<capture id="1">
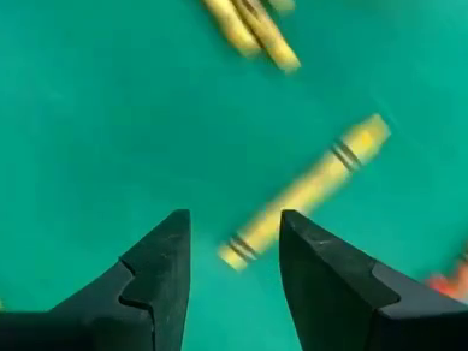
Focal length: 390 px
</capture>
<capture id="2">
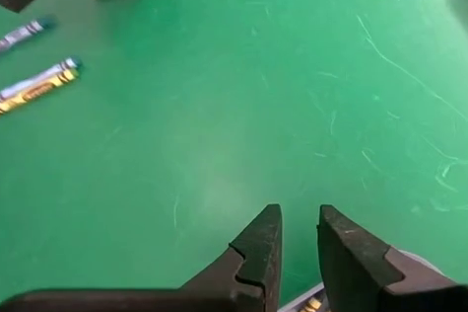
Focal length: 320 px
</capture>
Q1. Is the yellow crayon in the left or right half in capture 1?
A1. Right

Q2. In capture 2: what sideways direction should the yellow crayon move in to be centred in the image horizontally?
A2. Right

